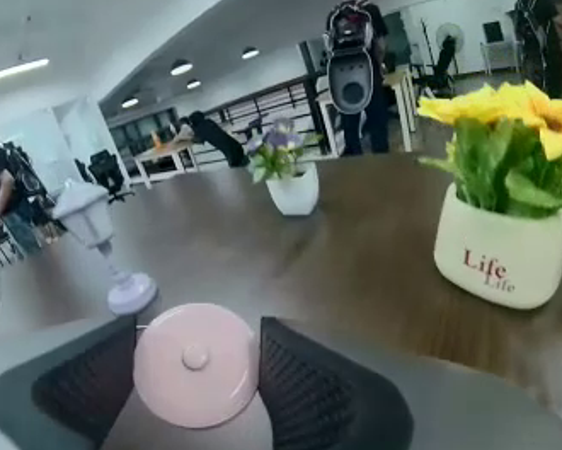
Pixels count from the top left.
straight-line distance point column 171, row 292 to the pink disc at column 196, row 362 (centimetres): 27.5
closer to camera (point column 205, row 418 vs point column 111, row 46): point column 205, row 418
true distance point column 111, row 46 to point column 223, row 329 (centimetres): 509.5
